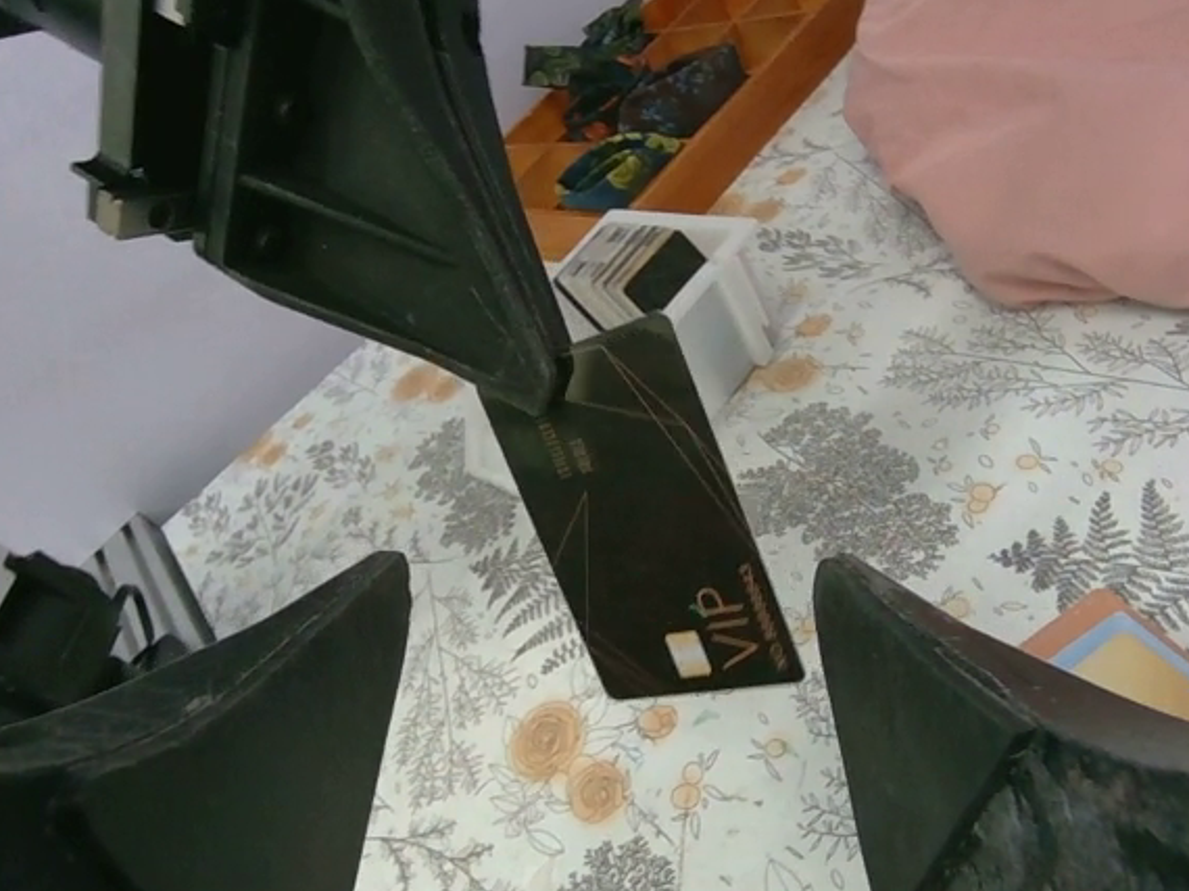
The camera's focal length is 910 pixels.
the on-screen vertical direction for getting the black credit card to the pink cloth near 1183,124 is up
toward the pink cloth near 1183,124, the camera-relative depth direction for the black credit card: farther
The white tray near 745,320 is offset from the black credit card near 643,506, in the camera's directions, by 0.065 m right, 0.088 m up and 0.299 m forward.
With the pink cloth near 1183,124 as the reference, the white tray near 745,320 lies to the left in the picture.
